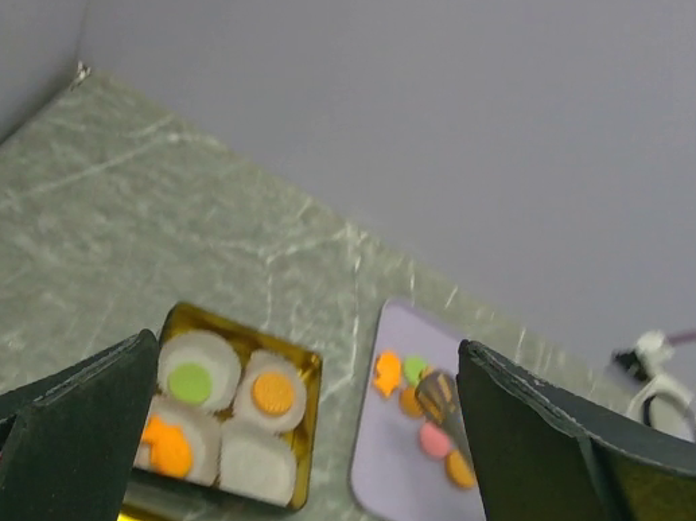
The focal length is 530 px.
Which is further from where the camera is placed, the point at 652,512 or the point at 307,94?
the point at 307,94

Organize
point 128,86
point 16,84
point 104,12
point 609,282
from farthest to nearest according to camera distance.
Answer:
point 609,282
point 128,86
point 104,12
point 16,84

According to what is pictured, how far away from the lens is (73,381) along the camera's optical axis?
102 millimetres

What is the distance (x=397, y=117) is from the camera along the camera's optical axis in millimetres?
697

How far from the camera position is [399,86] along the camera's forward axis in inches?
26.26

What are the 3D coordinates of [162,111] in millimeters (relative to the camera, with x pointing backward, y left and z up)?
(-733, 259, 208)

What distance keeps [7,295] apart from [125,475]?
44.4cm

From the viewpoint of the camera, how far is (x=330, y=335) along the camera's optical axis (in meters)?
0.67

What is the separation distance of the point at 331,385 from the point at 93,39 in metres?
0.55

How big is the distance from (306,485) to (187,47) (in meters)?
0.55

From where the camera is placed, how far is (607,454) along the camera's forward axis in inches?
2.83

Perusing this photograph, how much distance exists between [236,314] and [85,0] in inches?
16.95

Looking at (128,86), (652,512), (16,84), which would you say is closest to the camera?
(652,512)

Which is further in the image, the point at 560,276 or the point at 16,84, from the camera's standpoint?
the point at 560,276

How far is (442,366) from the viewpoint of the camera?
2.441 ft

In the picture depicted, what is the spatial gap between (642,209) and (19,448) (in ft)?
2.58

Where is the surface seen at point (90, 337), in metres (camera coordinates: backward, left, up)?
(-0.500, 0.251, -0.075)

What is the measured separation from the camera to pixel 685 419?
1.277ft

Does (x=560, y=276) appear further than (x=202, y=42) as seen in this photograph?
Yes

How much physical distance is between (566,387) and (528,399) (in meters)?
0.87

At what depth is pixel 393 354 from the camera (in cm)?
69.4

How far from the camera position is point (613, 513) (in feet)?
0.23

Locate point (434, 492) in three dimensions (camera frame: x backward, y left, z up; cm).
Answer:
(-61.4, -10.2, -27.4)
